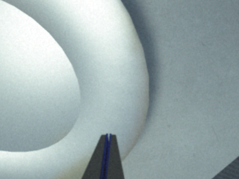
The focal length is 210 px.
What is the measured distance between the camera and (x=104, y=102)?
16.8 centimetres

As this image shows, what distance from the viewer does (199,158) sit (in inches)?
8.25

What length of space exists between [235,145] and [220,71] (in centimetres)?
8.6

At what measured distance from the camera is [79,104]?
17.8 centimetres

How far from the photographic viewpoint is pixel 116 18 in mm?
129

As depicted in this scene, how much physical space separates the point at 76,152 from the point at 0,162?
0.085 metres

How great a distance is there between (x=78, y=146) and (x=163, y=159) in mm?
87

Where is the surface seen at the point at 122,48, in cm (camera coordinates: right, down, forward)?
(0.2, -2.7, 14.0)

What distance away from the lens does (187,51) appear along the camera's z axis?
0.497 feet

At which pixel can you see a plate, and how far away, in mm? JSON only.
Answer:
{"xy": [34, 70], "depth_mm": 164}

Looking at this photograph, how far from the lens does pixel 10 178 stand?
0.745 feet

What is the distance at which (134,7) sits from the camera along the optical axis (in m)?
0.138

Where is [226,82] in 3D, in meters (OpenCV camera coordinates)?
(0.084, -0.005, 0.163)

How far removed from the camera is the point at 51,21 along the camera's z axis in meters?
0.140
